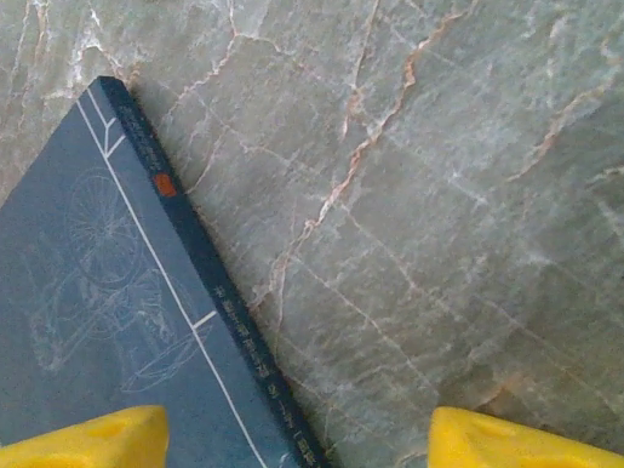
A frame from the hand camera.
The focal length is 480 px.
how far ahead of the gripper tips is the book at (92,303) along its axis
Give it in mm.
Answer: The book at (92,303): 44 mm.
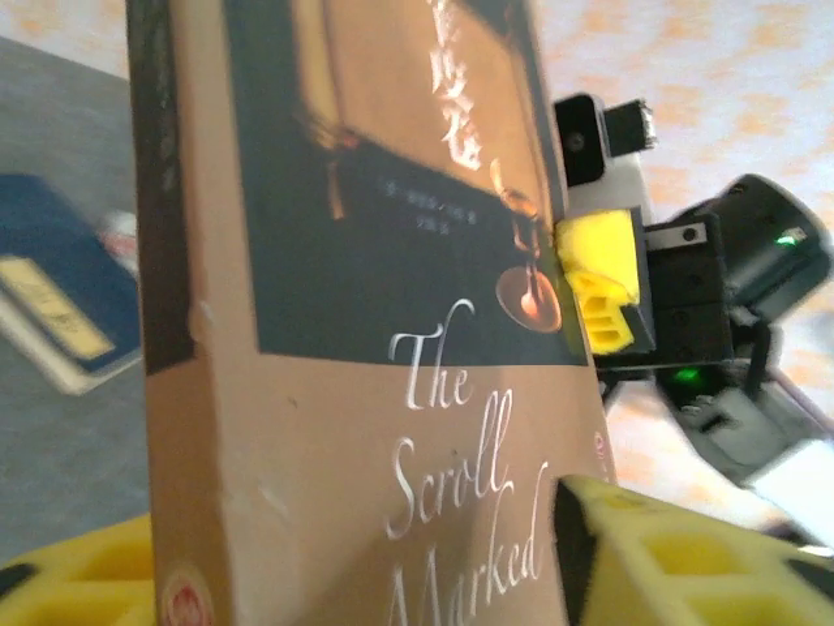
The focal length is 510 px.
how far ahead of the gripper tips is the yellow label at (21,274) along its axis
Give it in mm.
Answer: The yellow label at (21,274): 276 mm.
